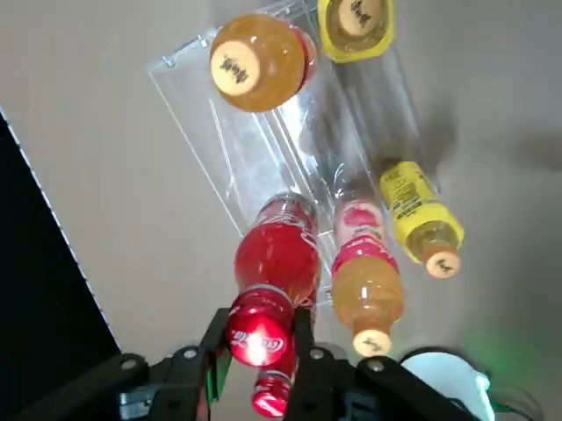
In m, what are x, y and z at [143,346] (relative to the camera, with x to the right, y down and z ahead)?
(-0.311, 0.293, 0.757)

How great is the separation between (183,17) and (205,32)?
0.033 m

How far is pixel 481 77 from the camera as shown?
1.407 feet

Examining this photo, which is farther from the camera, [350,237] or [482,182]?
[482,182]

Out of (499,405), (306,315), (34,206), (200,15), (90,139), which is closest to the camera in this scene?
(306,315)

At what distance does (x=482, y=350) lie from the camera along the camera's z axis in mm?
616

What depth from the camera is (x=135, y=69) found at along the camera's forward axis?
494mm

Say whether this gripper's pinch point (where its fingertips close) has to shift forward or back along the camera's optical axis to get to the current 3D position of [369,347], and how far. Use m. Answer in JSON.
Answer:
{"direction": "forward", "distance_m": 0.107}

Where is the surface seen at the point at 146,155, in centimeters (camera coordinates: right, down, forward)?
(-22.1, -9.7, 55.1)

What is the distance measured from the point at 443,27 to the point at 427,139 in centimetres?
13.7

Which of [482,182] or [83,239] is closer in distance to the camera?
[482,182]

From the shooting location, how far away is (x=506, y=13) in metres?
0.397

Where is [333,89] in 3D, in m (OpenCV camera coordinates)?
(0.069, -0.173, 0.463)

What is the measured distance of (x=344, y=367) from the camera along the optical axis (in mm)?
106

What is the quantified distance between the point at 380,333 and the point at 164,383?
20.2 centimetres

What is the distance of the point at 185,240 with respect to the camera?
2.010ft

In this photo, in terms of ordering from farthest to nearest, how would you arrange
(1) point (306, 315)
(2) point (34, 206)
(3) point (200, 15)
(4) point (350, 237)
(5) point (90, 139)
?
(2) point (34, 206)
(5) point (90, 139)
(3) point (200, 15)
(4) point (350, 237)
(1) point (306, 315)

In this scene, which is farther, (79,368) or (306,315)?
(79,368)

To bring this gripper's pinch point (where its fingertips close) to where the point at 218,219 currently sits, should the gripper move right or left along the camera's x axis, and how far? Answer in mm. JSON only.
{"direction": "left", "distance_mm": 102}

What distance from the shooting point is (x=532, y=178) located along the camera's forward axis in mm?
473

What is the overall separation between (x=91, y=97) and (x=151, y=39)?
139 mm

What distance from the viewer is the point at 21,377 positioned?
0.598m

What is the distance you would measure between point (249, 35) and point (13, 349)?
0.677 meters

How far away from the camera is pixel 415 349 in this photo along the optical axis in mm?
640

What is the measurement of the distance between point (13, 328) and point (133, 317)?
203 mm

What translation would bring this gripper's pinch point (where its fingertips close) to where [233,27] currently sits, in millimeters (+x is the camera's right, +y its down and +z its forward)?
(-24, -173, 64)

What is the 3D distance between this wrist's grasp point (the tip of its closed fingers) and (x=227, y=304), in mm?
532
